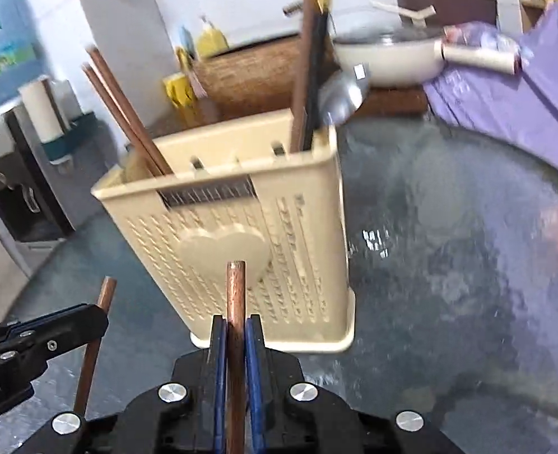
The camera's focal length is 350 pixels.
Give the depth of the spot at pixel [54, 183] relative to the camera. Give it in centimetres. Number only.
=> 81.0
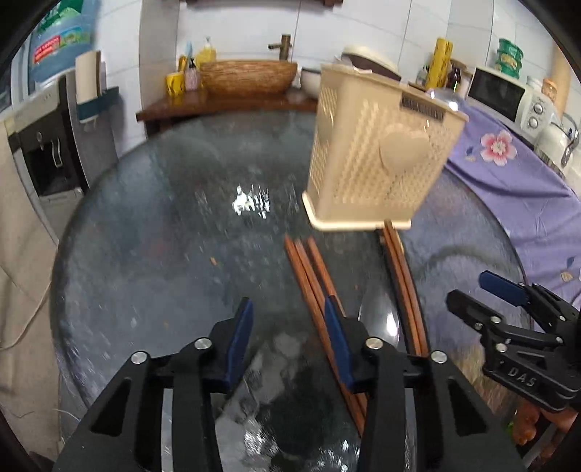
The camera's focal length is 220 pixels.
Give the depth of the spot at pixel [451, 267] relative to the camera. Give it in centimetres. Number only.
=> 21.8
